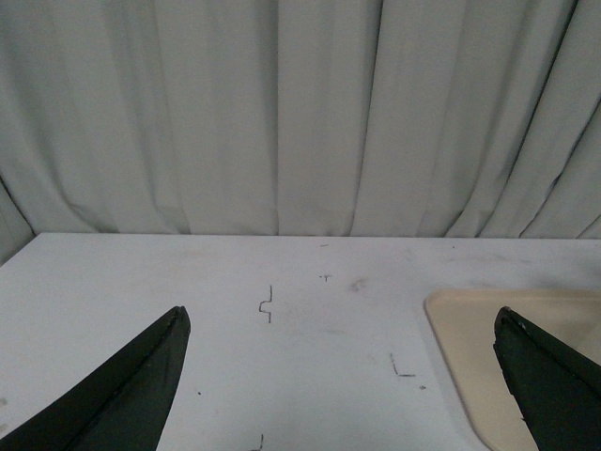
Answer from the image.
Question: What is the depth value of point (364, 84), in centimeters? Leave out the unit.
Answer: 47.3

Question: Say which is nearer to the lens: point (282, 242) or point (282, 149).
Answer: point (282, 149)

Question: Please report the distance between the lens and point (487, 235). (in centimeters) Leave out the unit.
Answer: 64.1

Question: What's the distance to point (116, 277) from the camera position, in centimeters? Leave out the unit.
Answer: 53.4

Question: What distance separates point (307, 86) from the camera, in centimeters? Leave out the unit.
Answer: 47.1

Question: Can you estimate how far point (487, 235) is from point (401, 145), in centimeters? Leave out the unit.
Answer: 25.3

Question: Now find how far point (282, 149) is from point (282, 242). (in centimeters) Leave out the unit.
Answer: 16.6

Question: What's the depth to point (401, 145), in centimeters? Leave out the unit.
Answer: 51.9

